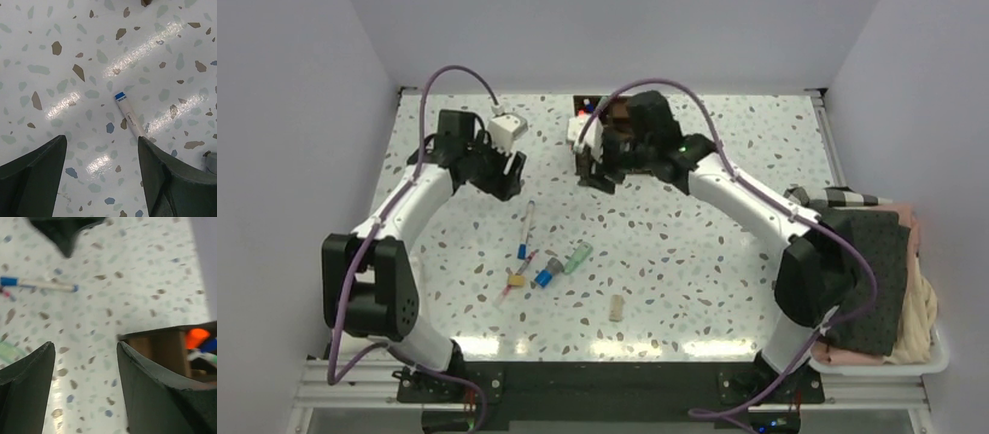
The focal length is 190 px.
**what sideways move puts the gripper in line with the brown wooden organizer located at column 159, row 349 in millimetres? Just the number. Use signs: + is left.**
-129

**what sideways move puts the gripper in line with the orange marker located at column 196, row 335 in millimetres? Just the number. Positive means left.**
-161

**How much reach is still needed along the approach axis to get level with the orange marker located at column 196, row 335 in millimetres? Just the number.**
76

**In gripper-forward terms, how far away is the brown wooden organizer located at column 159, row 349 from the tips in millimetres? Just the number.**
93

